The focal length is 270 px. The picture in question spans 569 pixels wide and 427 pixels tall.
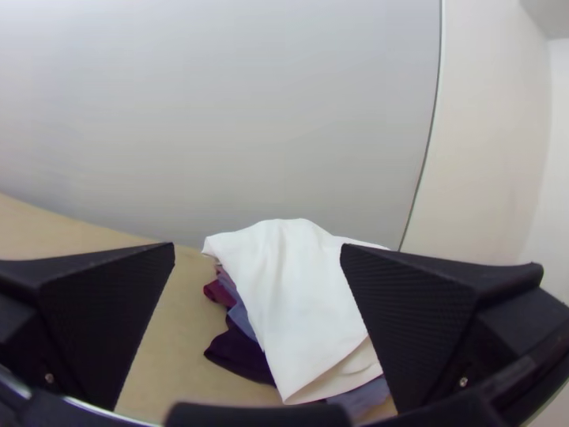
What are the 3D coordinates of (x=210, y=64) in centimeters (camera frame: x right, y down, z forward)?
(-16.3, -33.4, 52.9)

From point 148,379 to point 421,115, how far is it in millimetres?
836

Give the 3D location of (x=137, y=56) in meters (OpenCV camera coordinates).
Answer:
(-0.336, -0.357, 0.483)

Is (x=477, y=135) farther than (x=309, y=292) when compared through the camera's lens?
Yes

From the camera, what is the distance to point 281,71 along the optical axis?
0.566 meters

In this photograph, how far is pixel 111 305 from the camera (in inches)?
2.39

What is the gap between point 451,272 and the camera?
0.056 metres

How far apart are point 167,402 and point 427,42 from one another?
3.202 feet

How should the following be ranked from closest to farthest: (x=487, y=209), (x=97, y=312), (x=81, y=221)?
(x=97, y=312) → (x=81, y=221) → (x=487, y=209)

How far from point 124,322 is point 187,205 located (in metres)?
0.580

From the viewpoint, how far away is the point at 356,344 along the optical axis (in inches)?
9.30

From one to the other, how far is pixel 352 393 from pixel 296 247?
20.4 cm

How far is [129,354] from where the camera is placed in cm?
6.8

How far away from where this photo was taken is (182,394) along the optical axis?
0.775ft

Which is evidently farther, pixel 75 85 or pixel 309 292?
pixel 75 85

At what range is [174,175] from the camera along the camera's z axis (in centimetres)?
58.7

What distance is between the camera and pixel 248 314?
29.4 cm

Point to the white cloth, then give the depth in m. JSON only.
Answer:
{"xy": [298, 308], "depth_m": 0.287}
